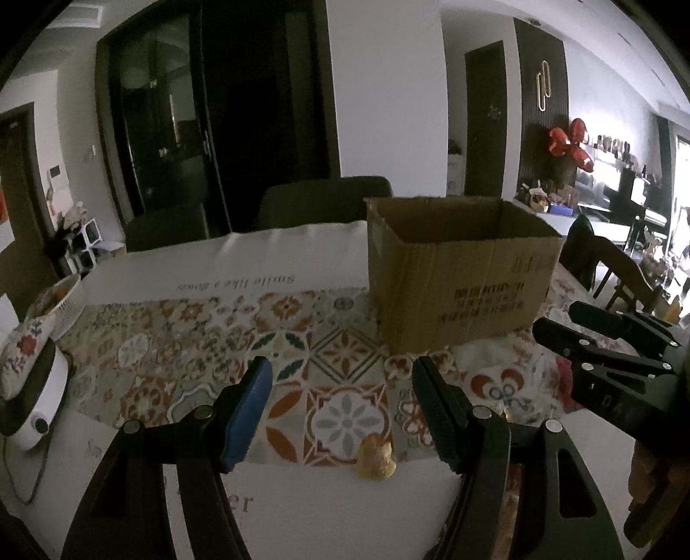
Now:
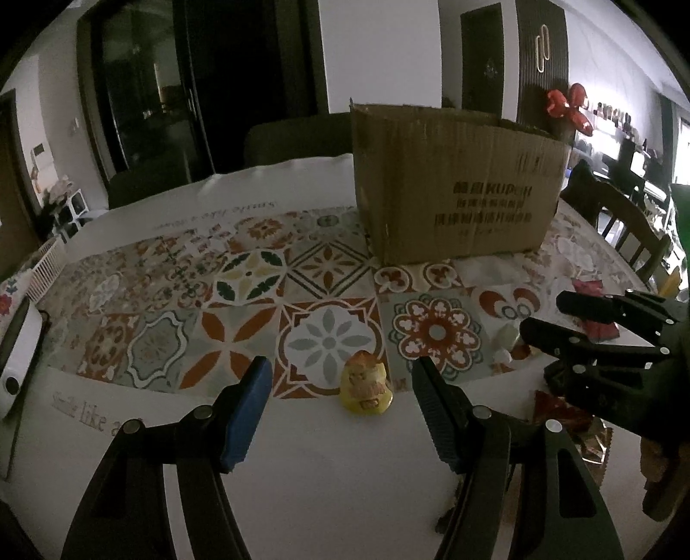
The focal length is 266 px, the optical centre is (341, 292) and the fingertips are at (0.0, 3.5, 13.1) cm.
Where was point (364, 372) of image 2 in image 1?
[375, 449]
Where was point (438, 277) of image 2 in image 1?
[438, 364]
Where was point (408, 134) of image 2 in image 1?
[418, 254]
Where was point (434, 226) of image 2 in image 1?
[436, 323]
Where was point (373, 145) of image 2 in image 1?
[386, 254]
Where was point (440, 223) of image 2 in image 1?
[441, 321]
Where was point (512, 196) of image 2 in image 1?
[506, 292]
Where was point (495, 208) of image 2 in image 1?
[490, 303]
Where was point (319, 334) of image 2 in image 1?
[339, 416]
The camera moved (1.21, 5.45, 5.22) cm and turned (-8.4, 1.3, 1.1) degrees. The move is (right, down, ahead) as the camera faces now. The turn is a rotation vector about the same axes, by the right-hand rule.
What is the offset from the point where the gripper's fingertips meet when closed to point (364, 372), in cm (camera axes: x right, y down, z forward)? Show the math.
In image 1: (375, 449)
Lens distortion: too large to triangulate
Depth by eye ≈ 17.0 cm
Right of the camera ≈ 1.5 cm
Down from the camera ≈ 5.3 cm
Offset = (right, down, depth) - fingertips = (1.5, 5.3, 17.0) - (0.0, 3.5, 13.1) = (1.5, 1.8, 3.9) cm
Is that point where the fingertips would close? no
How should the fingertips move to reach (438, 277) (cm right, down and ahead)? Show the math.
In image 1: (438, 364)
Lens distortion: too large to triangulate
Depth by eye ≈ 25.5 cm
Right of the camera ≈ 9.8 cm
Down from the camera ≈ -1.5 cm
Offset = (right, down, depth) - fingertips = (9.8, -1.5, 25.5) - (0.0, 3.5, 13.1) = (9.8, -5.0, 12.4) cm
Is that point where the fingertips would close? no
